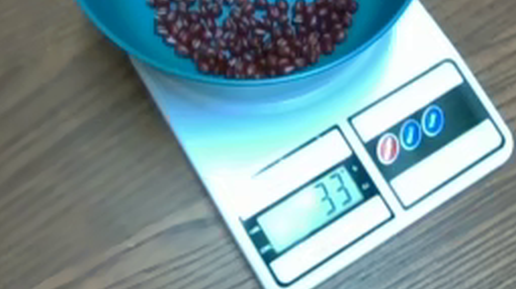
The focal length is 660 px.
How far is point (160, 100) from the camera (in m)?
0.341
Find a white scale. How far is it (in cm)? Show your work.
Location: (332, 154)
Edges: (205, 186), (447, 43)
Size in the image = √((447 − 205)² + (186 − 43)²) = 281 px
Real size ≈ 15.0 cm
Distance from the camera = focal length × real size ÷ size in the image = 660 × 15.0 ÷ 281 = 35.2 cm
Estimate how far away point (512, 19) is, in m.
0.391
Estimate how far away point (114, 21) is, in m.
0.302
